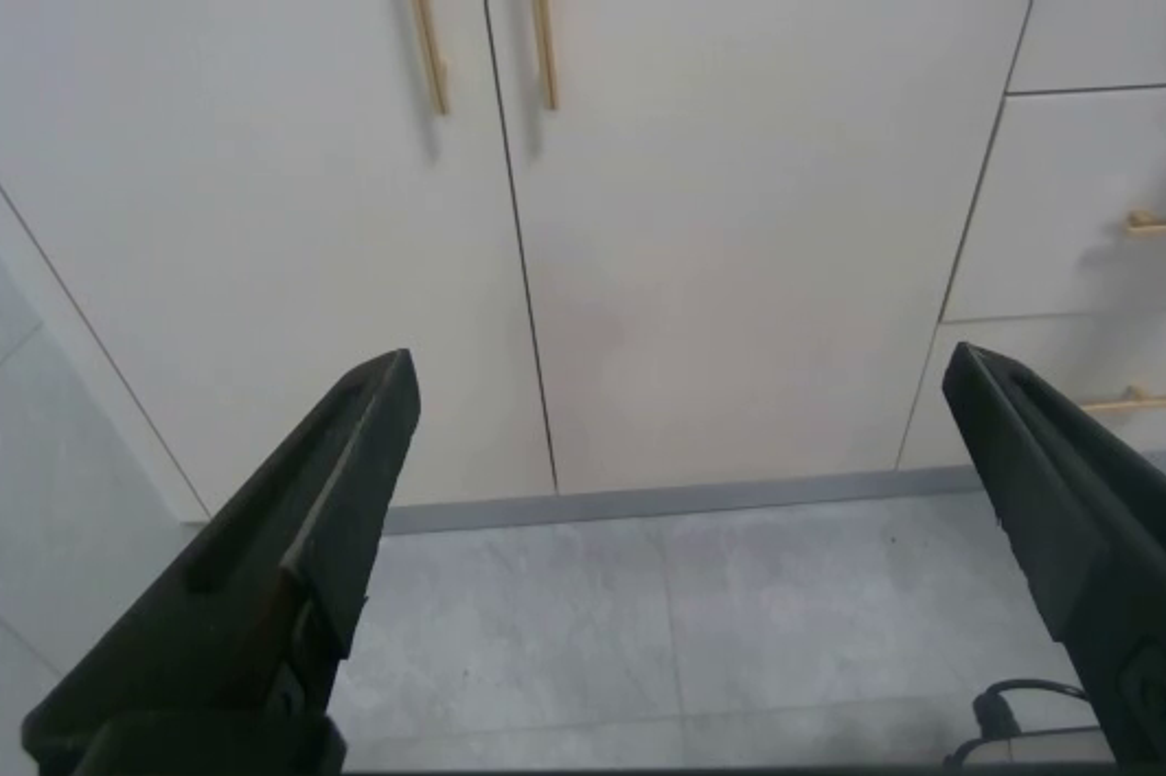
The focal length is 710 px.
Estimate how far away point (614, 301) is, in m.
0.650
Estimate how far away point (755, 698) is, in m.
0.739
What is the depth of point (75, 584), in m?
0.630
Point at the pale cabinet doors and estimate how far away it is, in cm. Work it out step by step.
Location: (746, 242)
Endpoints: (524, 246), (956, 246)
Size in pixels = 956 - 524 = 432 px
True size ≈ 38.9 cm
Depth = focal length × true size / size in pixels = 710 × 38.9 / 432 = 63.9 cm
